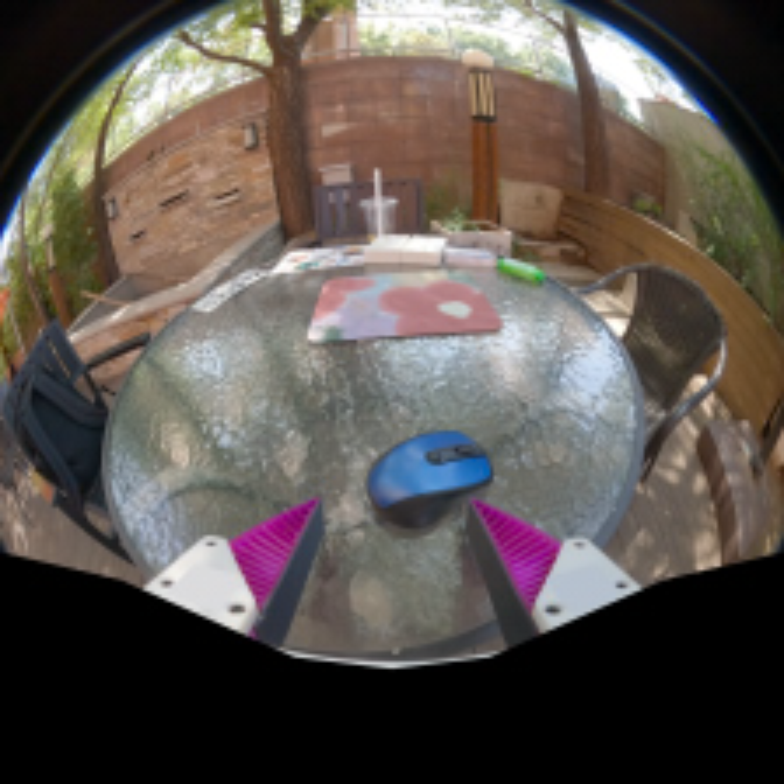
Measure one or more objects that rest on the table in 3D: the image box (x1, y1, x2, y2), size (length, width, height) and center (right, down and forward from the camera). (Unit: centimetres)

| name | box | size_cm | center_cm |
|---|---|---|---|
| blue computer mouse | [368, 430, 494, 532] | [8.8, 5.3, 2.7] | [2.6, 6.2, 21.0] |

